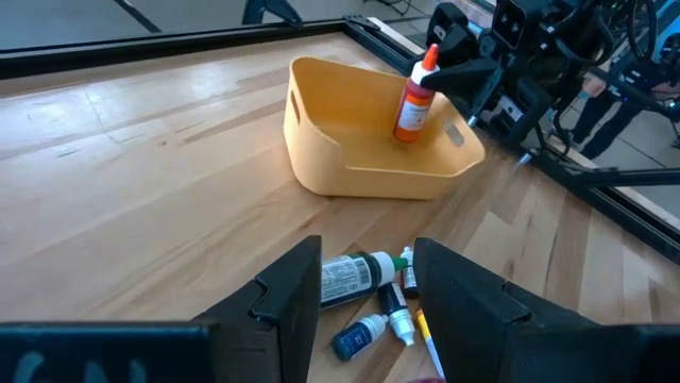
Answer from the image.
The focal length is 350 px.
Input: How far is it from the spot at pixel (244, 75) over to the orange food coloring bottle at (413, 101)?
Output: Around 0.230 meters
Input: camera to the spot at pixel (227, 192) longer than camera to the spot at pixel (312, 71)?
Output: No
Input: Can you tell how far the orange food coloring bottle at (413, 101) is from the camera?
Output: Around 0.393 meters
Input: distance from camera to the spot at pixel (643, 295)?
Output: Around 0.440 meters
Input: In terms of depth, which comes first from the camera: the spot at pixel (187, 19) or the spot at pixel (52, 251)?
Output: The spot at pixel (52, 251)
